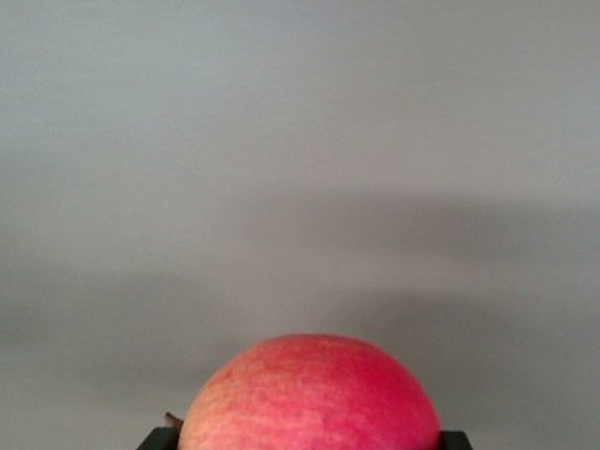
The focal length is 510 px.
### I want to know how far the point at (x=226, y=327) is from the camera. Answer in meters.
0.281m

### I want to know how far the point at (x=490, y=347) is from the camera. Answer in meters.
0.276m

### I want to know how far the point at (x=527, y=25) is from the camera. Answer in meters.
0.248m

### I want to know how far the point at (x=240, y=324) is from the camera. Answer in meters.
0.281m

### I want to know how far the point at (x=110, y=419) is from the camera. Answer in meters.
0.294m

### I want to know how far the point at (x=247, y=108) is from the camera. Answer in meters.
0.262m

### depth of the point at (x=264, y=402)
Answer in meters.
0.131m

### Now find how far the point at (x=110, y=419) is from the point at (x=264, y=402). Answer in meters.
0.202m

